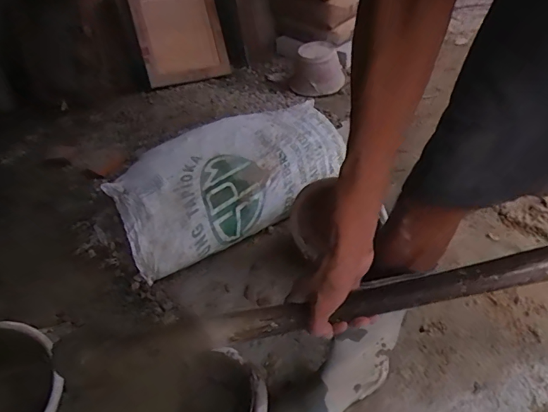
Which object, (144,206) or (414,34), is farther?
(144,206)

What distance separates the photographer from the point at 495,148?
0.53m

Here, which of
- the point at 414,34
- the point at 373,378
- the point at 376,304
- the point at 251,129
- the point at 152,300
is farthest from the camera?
the point at 251,129

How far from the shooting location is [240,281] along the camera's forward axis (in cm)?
122.6

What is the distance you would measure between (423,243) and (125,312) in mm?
865

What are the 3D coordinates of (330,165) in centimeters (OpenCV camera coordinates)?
(17.1, -12.5, 136.1)

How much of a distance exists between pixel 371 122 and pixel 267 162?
2.924 feet

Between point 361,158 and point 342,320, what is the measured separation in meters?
0.20

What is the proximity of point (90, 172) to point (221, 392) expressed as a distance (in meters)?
1.15

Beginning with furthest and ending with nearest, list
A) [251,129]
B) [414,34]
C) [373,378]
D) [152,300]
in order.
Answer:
[251,129], [152,300], [373,378], [414,34]

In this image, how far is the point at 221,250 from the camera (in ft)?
4.24

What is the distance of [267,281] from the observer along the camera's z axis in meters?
1.21

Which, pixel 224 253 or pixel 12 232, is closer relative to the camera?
pixel 224 253

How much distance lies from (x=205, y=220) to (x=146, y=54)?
1.13 metres

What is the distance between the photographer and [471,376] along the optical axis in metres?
0.93

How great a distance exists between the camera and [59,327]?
3.843ft

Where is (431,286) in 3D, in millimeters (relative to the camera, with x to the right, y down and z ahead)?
(186, 94, 525)

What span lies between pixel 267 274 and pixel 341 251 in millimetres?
750

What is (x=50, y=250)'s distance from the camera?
4.863 feet

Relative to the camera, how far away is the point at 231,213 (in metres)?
1.25

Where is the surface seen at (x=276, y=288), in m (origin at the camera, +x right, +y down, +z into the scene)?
(0.006, 0.220, 1.187)

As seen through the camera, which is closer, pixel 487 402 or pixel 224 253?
pixel 487 402

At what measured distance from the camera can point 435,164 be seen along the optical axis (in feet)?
1.87
